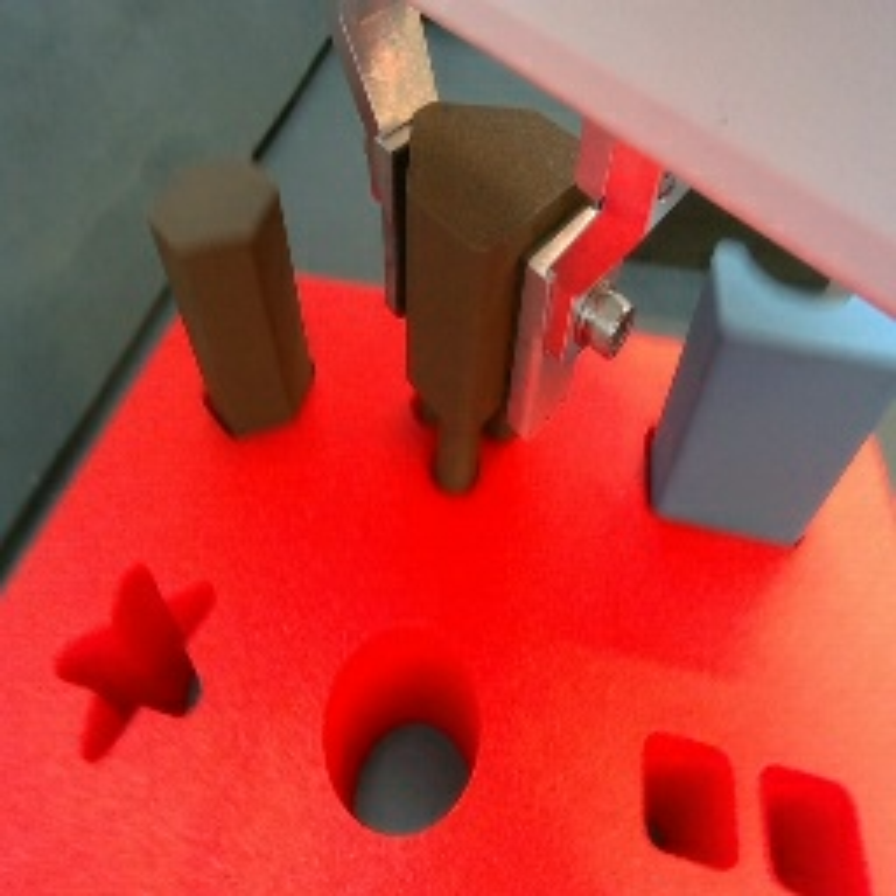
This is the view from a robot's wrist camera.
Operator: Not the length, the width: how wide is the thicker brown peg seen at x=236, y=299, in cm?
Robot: 3.1
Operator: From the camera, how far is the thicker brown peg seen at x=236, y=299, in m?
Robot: 0.140
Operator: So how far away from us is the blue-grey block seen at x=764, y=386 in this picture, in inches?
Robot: 4.7
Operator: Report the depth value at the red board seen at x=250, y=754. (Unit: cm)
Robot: 12.1
